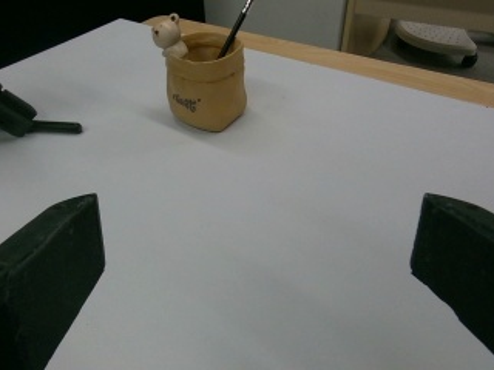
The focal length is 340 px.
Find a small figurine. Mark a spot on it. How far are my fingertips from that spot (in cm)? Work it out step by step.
Where the fingertips would meet: at (252, 204), depth ~ 11.2 cm
Small figurine: at (165, 31), depth ~ 30.2 cm
Forward = object depth - fingertip depth = 30.2 - 11.2 = 19.0 cm
Right of the fingertips ~ -6.3 cm
Down from the fingertips ~ -14.5 cm
Total distance = sqrt(forward**2 + right**2 + down**2) = sqrt(19.0**2 + (-6.3)**2 + (-14.5)**2) = 24.7 cm
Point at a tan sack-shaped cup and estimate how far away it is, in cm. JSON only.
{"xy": [207, 97], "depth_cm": 32.1}
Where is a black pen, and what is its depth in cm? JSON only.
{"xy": [227, 45], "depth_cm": 32.8}
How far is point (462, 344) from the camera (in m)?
0.187
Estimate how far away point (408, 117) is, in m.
0.342
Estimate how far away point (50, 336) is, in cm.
6.7
